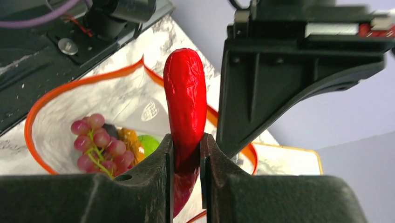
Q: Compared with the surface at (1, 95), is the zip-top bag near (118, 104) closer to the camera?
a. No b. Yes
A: a.
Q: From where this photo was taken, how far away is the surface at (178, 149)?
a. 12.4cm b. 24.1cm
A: a.
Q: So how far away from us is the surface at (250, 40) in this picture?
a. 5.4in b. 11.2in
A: a.
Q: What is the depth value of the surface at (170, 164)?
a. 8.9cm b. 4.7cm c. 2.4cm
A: a.
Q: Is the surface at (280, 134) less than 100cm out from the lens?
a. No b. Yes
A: b.
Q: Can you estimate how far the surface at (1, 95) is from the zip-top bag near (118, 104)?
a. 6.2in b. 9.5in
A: a.
